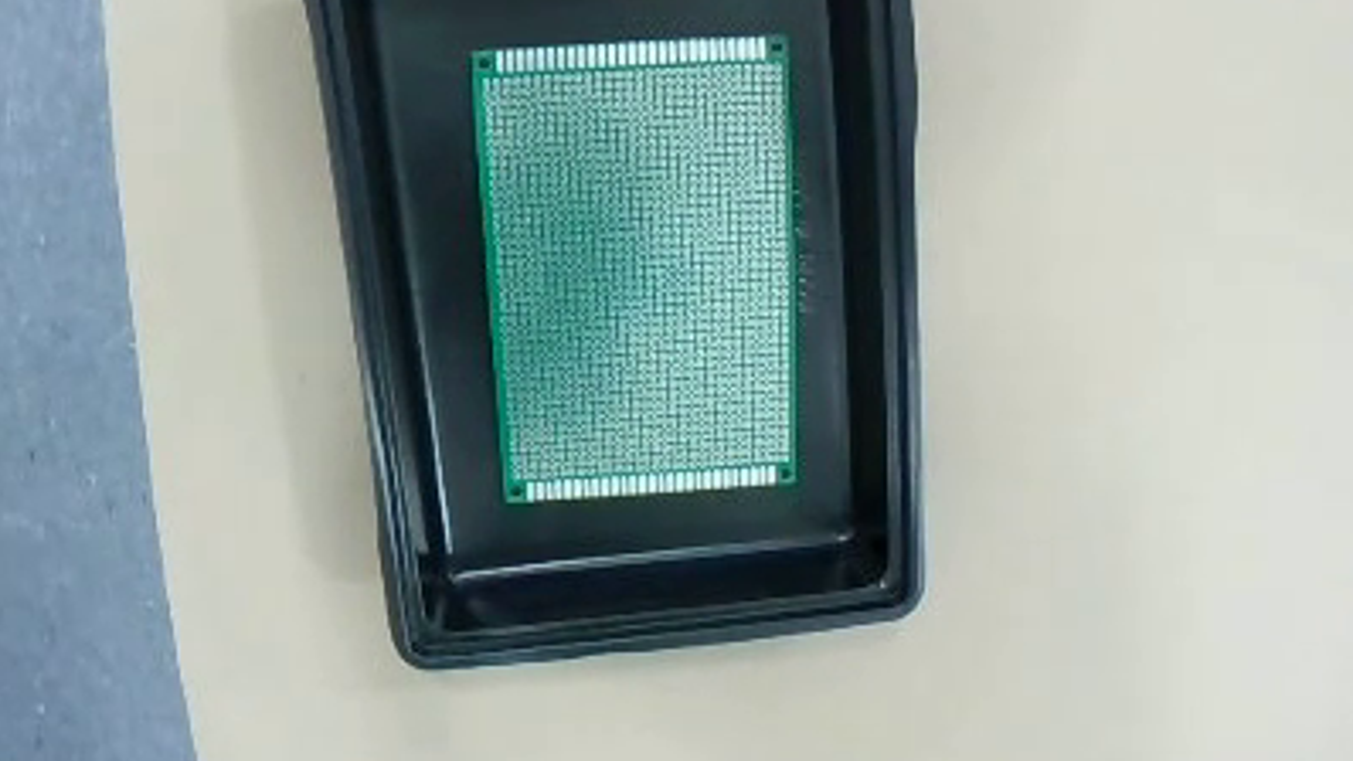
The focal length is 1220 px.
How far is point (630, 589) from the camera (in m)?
0.325
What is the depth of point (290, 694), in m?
0.355
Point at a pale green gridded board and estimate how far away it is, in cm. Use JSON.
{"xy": [637, 154], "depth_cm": 30.1}
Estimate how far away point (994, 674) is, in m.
0.350
